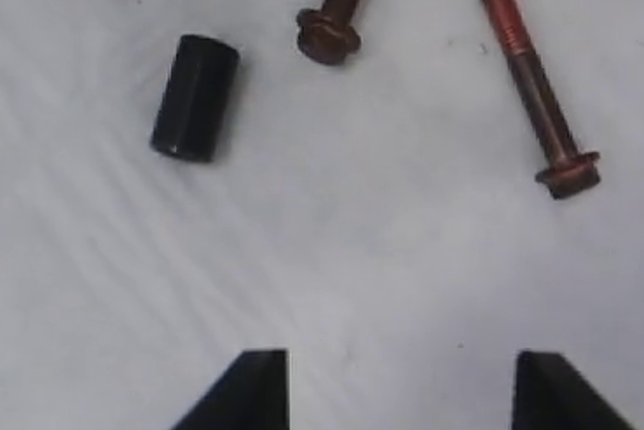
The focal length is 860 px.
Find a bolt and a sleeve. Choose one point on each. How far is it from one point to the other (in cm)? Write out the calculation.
Bolt: at (538, 81), depth ≈ 26.1 cm
Sleeve: at (196, 98), depth ≈ 23.8 cm
Gap across the image ≈ 9.9 cm
Depth gap = 26.1 - 23.8 = 2.3 cm
Total distance = sqrt(gap across the image^2 + depth gap^2) = sqrt(9.9^2 + 2.3^2) = 10.2 cm
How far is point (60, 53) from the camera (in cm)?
25.5
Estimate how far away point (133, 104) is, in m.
0.26
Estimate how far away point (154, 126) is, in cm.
24.1
